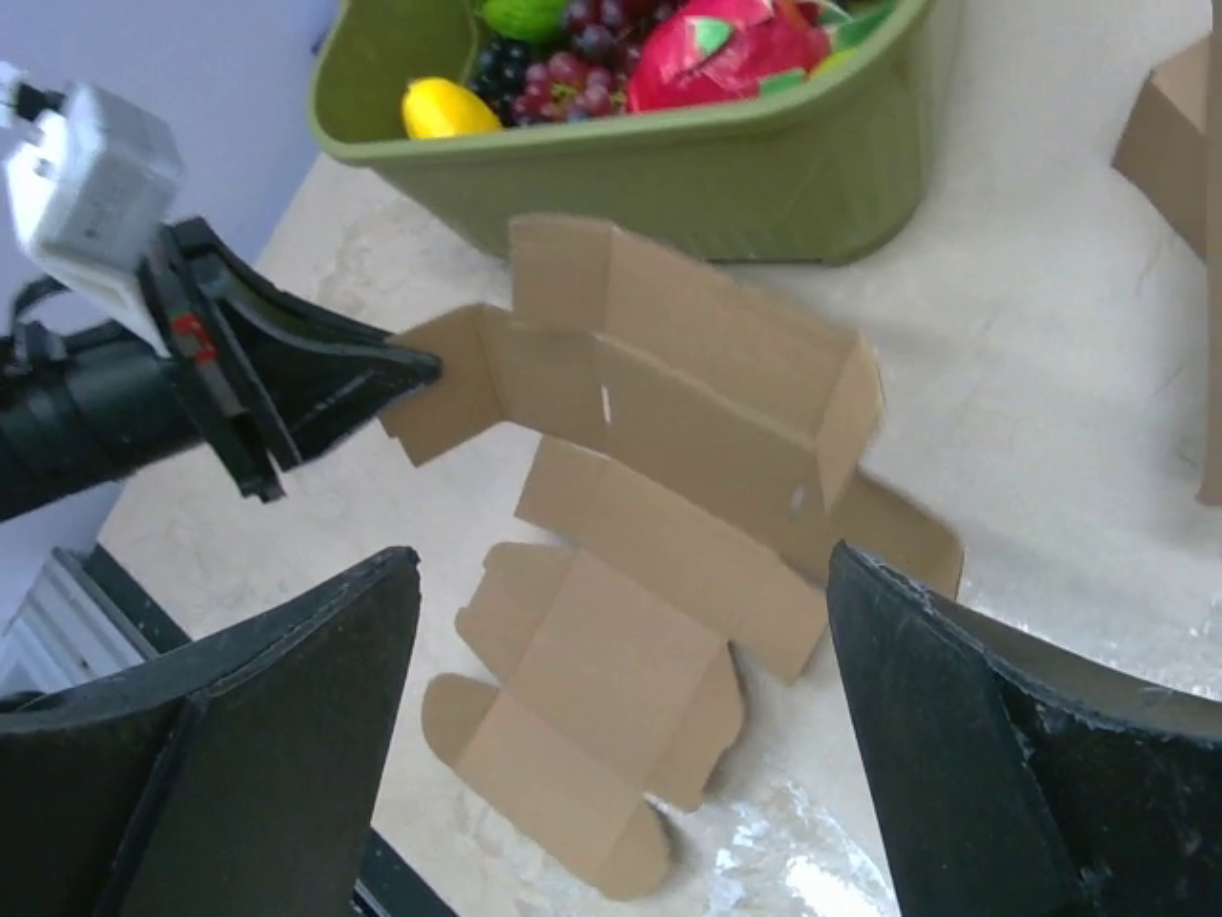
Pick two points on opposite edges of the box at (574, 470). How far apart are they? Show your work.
Real size ≈ 25.5 cm
Opposite edges: (430, 323), (778, 678)
Size in the image = √((778 − 430)² + (678 − 323)²) = 497 px
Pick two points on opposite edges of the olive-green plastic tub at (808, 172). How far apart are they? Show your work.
Real size ≈ 36.1 cm
Opposite edges: (316, 131), (940, 131)
Size in the image = 940 − 316 = 624 px
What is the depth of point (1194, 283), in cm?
37.4
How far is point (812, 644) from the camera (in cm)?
39.7
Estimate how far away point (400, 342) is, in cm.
34.3
